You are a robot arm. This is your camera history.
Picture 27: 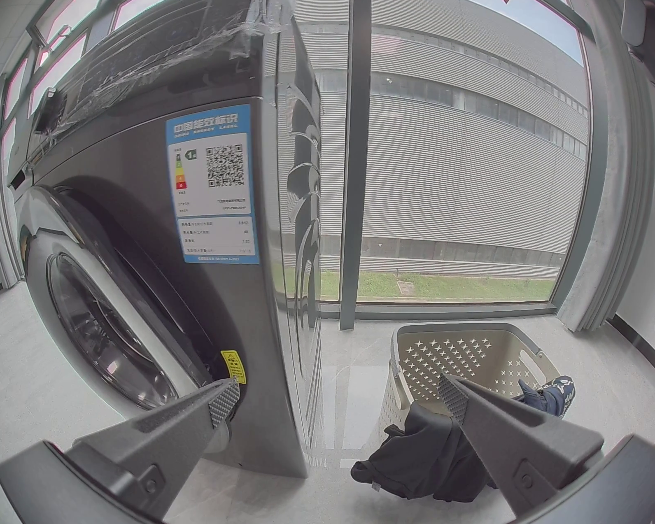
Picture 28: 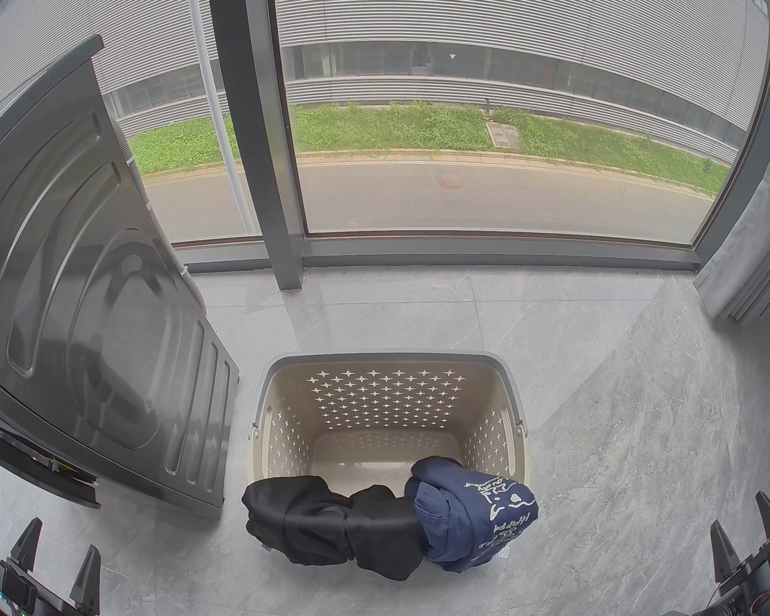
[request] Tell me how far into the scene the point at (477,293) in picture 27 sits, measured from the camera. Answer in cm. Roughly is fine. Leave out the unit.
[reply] 106
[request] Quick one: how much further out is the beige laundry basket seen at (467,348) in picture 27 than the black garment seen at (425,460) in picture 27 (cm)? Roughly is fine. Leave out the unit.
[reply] 25
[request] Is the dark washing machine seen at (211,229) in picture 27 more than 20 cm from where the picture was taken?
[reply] no
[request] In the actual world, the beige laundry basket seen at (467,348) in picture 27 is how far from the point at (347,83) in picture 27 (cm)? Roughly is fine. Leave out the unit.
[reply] 93
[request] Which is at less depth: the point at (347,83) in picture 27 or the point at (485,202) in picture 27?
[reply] point at (347,83) in picture 27
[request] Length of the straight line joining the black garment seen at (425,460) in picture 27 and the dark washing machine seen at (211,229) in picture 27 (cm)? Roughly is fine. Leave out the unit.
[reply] 42
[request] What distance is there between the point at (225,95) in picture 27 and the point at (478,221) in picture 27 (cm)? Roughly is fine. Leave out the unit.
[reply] 113
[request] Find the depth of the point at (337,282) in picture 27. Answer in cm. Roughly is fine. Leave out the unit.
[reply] 100
